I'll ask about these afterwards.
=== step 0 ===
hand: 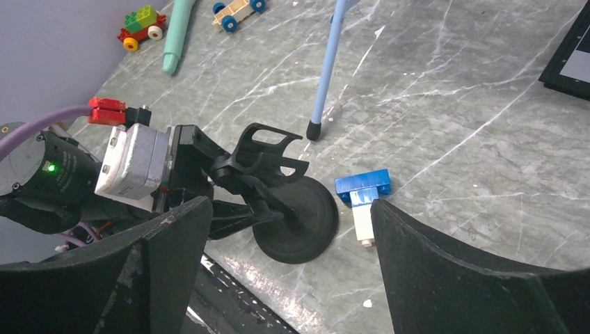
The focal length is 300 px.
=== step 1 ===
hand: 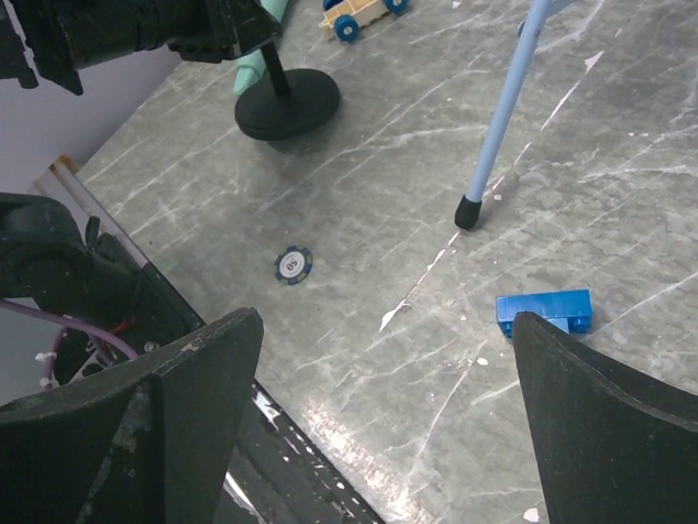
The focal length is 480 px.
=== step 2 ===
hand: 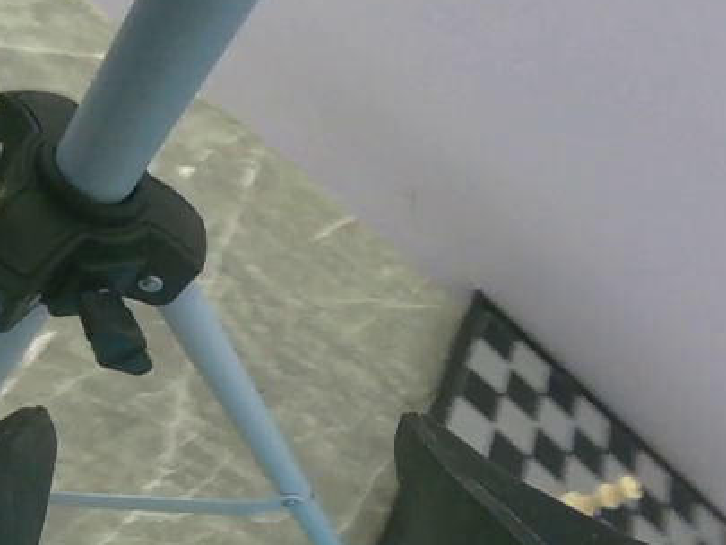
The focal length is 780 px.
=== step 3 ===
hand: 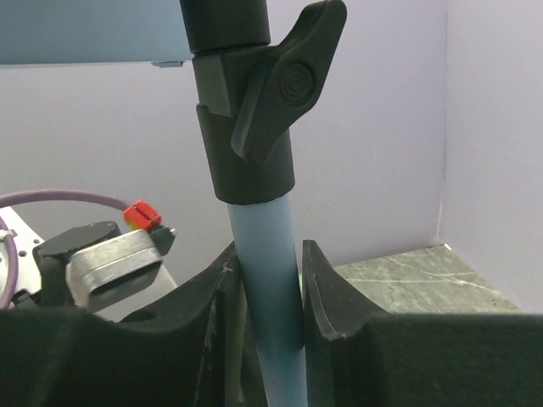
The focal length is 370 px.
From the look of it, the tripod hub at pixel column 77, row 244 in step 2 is 15.9 centimetres from the camera.
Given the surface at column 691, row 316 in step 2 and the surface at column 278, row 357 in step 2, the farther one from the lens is the surface at column 691, row 316 in step 2.
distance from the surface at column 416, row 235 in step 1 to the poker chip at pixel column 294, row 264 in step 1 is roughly 12.2 centimetres
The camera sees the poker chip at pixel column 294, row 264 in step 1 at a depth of 46.4 centimetres.
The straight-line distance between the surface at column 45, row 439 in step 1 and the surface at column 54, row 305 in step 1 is 43.6 centimetres.
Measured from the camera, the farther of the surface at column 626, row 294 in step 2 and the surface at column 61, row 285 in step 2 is the surface at column 626, row 294 in step 2.
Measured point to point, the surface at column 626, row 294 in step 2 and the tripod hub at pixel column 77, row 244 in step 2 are 54.4 centimetres apart.
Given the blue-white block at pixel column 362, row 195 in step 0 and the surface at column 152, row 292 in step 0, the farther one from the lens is the blue-white block at pixel column 362, row 195 in step 0.
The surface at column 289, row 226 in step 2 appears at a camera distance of 58.9 centimetres.
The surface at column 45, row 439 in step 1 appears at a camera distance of 6.6 centimetres.
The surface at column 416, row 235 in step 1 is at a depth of 42.2 centimetres.
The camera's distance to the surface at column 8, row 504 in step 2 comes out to 11.2 centimetres.
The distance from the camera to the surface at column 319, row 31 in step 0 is 50.4 centimetres.
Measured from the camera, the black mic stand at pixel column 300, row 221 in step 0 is 38.2 centimetres away.
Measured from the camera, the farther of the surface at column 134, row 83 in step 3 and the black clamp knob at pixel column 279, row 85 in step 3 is the surface at column 134, row 83 in step 3.
